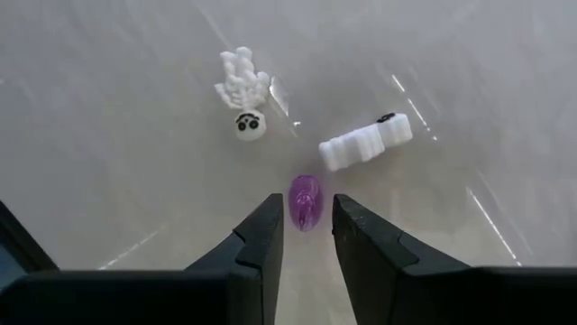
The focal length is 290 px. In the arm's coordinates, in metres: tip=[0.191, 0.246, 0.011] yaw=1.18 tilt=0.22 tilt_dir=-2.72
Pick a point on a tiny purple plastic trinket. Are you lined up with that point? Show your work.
Tiny purple plastic trinket: pixel (305, 193)
Spot straight below the gripper: (316, 206)
Gap right in the picture ≈ -0.004 m
Gap up in the picture ≈ 0.004 m
Picture right, in the arm's axes = (cos(yaw), sin(yaw)) = (cos(1.18), sin(1.18)) = (0.381, 0.925)
Picture up, in the arm's axes = (-sin(yaw), cos(yaw)) = (-0.925, 0.381)
Move = gap right × picture right + gap up × picture up = -0.004 × (0.381, 0.925) + 0.004 × (-0.925, 0.381) = (-0.005, -0.002) m
New position = tip + move = (0.191, 0.246) + (-0.005, -0.002) = (0.186, 0.244) m
Distance to move = √((-0.005)² + (-0.002)²) = 0.005 m
Lined up (within 0.02 m)? 0.005 < 0.02, so yes
